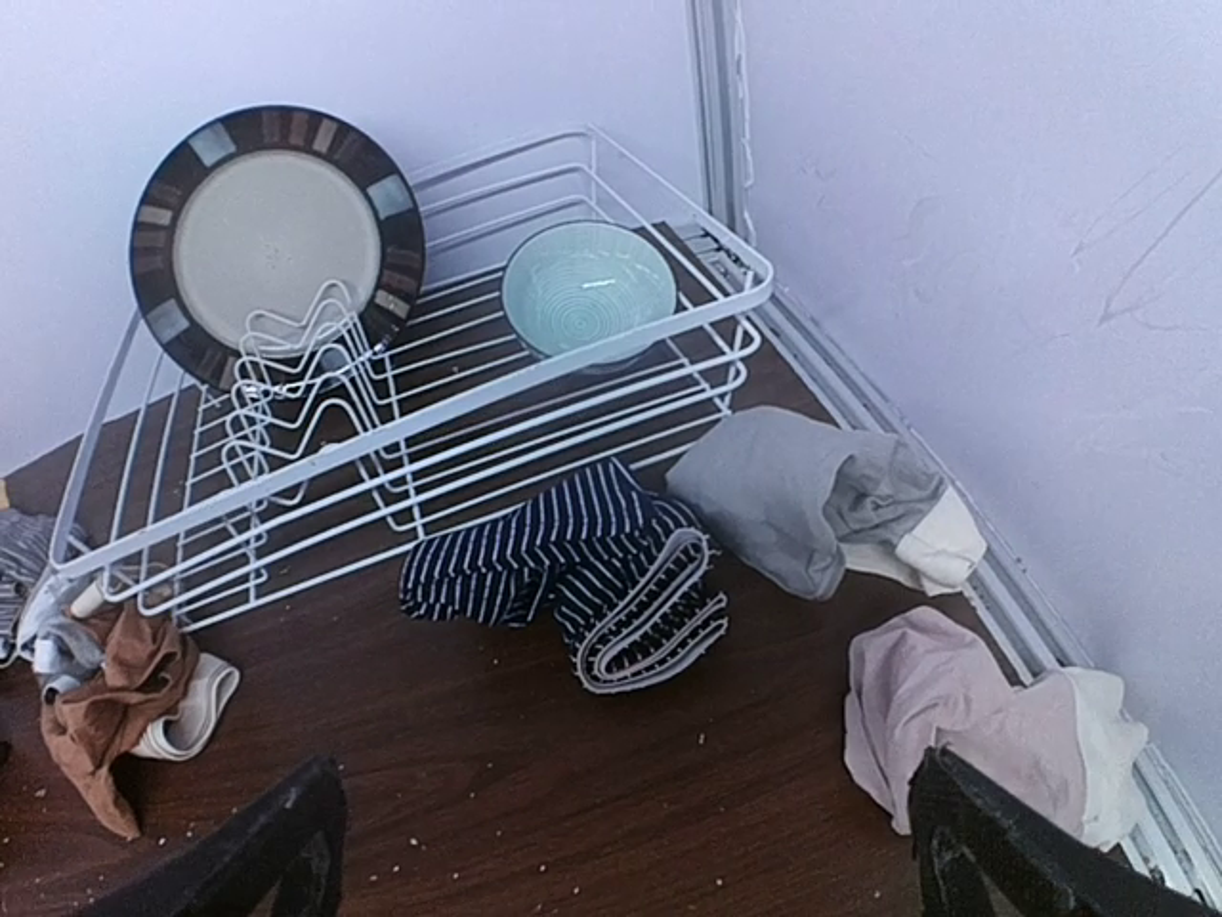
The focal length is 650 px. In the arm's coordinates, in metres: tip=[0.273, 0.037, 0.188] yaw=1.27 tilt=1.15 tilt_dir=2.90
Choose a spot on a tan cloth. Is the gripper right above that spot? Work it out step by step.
Tan cloth: pixel (96, 721)
Going straight down, the gripper lands at: (686, 885)
Error right in the picture ≈ -0.278 m
Error up in the picture ≈ 0.037 m
Picture right, in the arm's axes = (cos(yaw), sin(yaw)) = (cos(1.27), sin(1.27)) = (0.296, 0.955)
Picture up, in the arm's axes = (-sin(yaw), cos(yaw)) = (-0.955, 0.296)
Move = error right · picture right + error up · picture up = -0.278 · (0.296, 0.955) + 0.037 · (-0.955, 0.296) = (-0.118, -0.255) m
Goal = tip + move = (0.273, 0.037) + (-0.118, -0.255) = (0.155, -0.218) m
Distance to move = √((-0.118)² + (-0.255)²) = 0.281 m
Lined up (within 0.02 m)? 0.281 ≥ 0.02, so no
